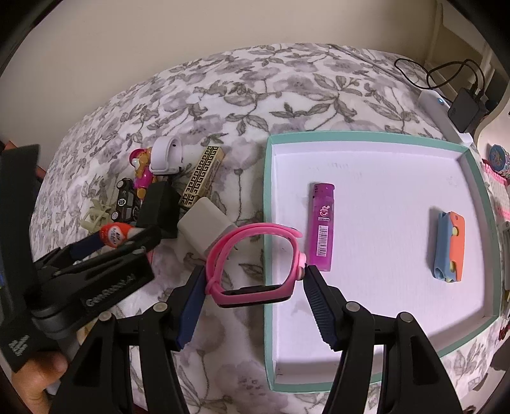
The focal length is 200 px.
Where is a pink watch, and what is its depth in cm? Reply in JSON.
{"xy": [248, 295], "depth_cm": 10.6}
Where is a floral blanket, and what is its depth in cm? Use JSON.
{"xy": [229, 99], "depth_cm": 25.6}
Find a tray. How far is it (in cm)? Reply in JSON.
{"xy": [394, 183], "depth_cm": 16.7}
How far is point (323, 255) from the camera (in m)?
0.152
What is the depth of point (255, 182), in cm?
20.2
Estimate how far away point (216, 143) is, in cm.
22.8
